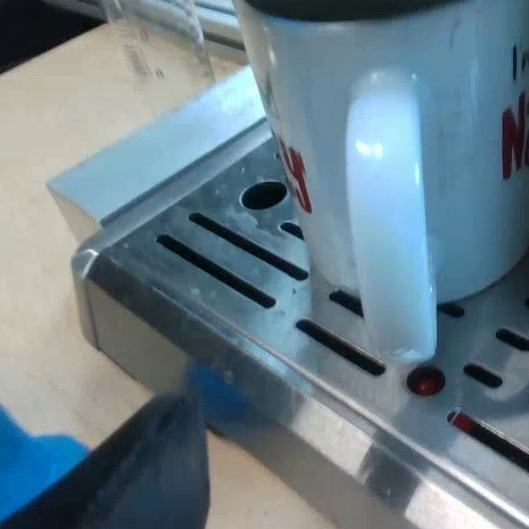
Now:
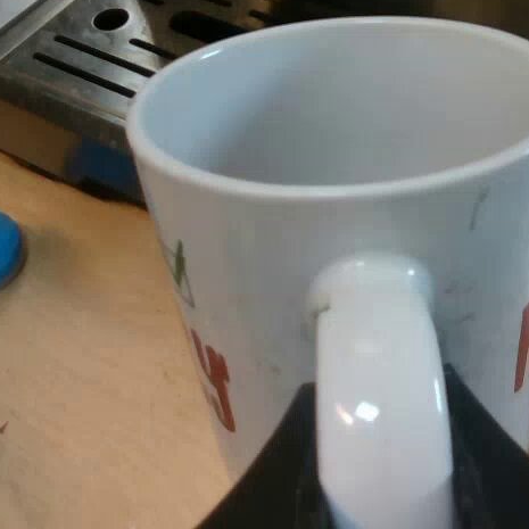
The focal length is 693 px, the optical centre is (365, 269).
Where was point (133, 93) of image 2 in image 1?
[271, 301]
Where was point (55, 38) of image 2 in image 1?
[190, 216]
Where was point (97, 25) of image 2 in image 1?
[245, 202]
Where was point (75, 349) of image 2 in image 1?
out of view
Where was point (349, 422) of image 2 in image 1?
moved
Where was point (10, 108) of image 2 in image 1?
[114, 306]
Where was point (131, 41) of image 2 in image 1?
[283, 226]
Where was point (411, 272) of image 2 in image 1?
moved
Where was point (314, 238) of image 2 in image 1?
moved
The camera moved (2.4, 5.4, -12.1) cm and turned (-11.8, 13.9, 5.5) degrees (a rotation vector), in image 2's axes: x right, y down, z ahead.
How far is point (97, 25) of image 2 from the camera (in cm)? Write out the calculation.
Same point in image 1: (245, 202)
Lens distortion: small
With the camera's turn undone = (245, 202) rotated by (11.8, -13.9, -5.5) degrees = (36, 63)
Shift in x = 36 - 97 = -61 px
Pixels from centre = 36 - 365 = -329 px
Depth = (focal length * move right - pixels from centre * move ahead) / shift = (693 * 2.4 - (-329) * (-12.1)) / (-61) = (1663.2 - 3980.9) / (-61) = -2317.7 / (-61) = 38.0 cm
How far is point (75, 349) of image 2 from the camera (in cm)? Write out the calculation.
Same point in image 1: out of view, so can't triangulate
Depth: about 32.4 cm
